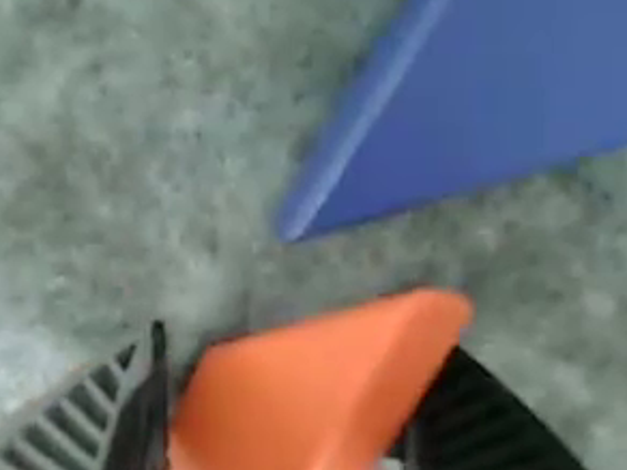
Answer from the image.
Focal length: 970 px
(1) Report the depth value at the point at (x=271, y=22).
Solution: Approx. 9.2 cm
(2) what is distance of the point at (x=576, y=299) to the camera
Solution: Approx. 11.2 cm
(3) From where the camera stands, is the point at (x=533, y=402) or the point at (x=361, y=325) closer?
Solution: The point at (x=361, y=325)
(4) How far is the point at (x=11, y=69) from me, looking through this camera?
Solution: Approx. 9.2 cm
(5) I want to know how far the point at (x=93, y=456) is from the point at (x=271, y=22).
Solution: Approx. 4.6 cm
